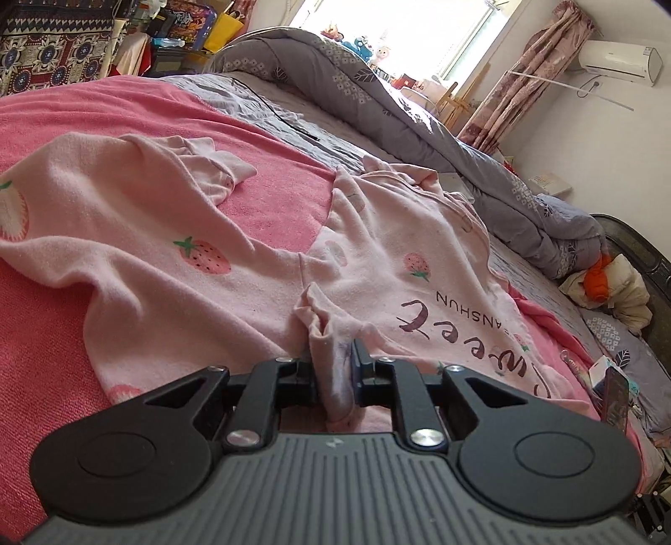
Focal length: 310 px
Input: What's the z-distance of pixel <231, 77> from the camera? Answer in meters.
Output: 0.622 m
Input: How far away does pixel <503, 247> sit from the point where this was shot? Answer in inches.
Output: 36.7 in
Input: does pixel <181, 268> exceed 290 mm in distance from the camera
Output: nope
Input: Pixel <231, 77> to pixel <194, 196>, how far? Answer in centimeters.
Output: 65.5 cm
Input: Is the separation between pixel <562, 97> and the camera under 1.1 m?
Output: nope
